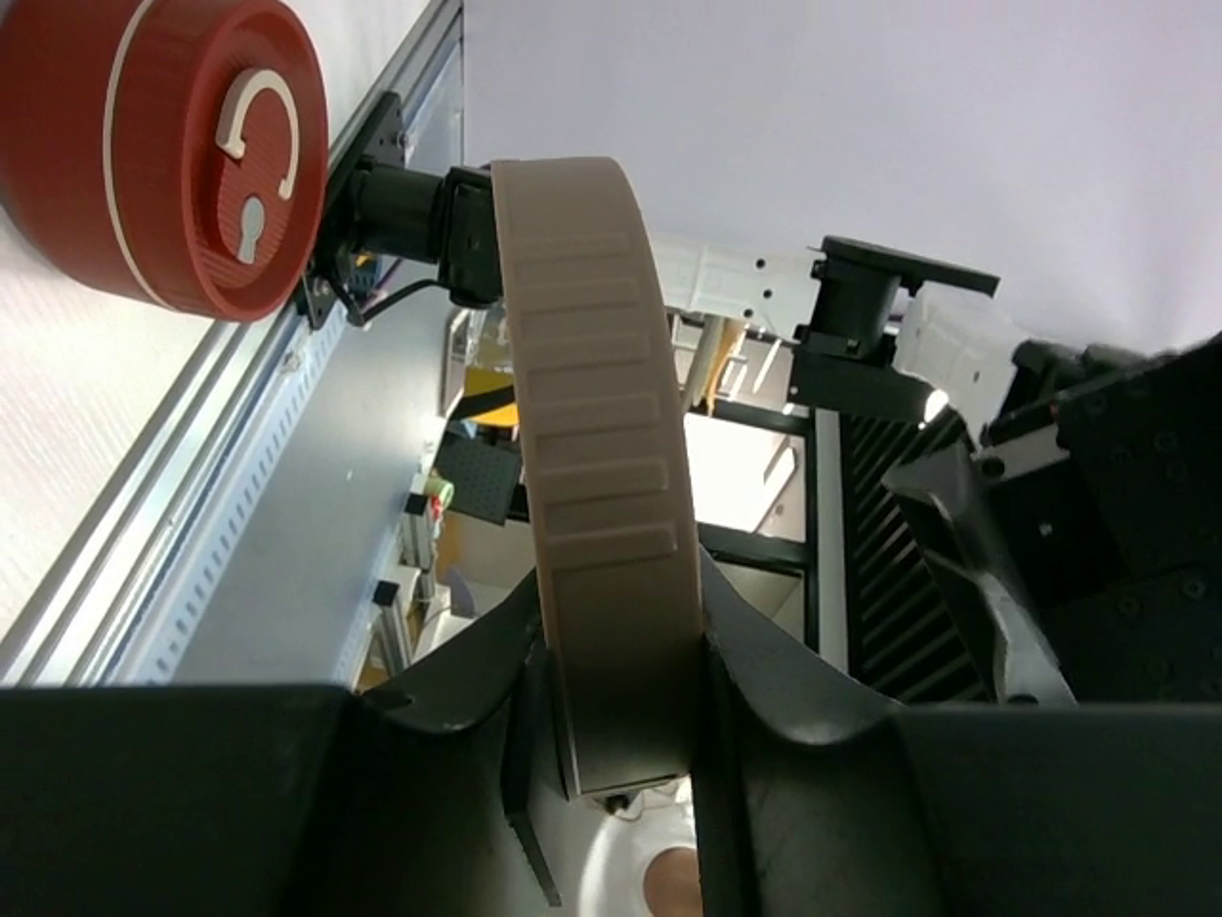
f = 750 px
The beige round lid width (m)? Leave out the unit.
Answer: 0.020
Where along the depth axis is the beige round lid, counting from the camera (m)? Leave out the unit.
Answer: 0.089
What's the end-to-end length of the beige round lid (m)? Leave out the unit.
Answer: 0.089
